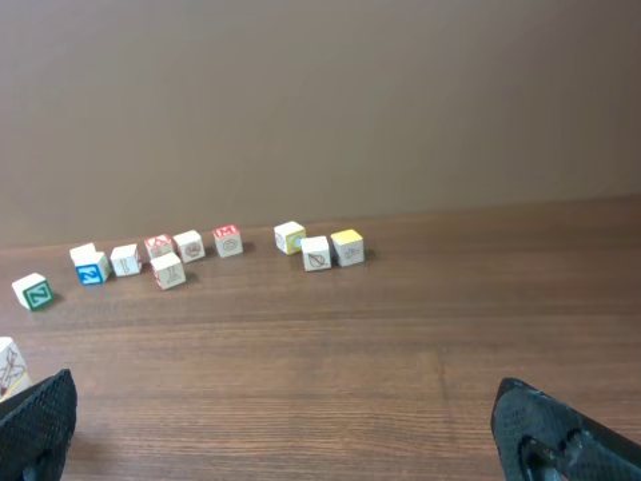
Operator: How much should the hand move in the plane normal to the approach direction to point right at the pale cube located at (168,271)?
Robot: left by 139mm and down by 176mm
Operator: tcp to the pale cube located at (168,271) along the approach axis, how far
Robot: 376mm
